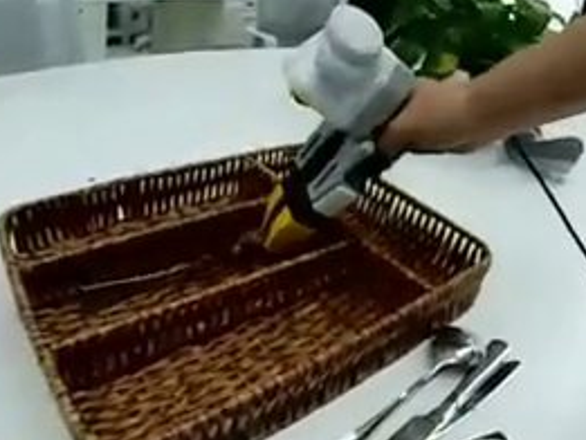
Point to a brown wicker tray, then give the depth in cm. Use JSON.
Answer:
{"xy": [126, 432], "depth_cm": 24.3}

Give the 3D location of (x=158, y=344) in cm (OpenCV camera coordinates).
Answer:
(-8.6, 7.9, 28.7)

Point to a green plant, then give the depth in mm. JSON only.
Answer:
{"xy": [470, 14], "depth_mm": 656}

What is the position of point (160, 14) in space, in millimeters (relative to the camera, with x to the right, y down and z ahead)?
(-936, -1475, 3072)

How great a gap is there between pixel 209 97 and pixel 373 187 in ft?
1.421

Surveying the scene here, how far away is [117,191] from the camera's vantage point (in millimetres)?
403

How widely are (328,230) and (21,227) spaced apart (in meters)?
0.263

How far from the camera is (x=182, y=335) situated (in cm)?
29.8

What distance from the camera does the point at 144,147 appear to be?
59.4 cm

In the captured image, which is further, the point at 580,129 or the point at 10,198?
the point at 580,129

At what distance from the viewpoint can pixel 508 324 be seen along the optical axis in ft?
1.270

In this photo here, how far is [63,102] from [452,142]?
0.658 meters

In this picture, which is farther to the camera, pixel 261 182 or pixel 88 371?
pixel 261 182

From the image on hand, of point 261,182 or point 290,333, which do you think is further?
point 261,182

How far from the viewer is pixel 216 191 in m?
0.474

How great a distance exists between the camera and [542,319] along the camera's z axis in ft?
1.305

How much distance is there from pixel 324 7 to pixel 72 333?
7.423ft

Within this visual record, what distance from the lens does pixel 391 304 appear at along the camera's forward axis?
0.366 m

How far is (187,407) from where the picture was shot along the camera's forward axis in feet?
0.874
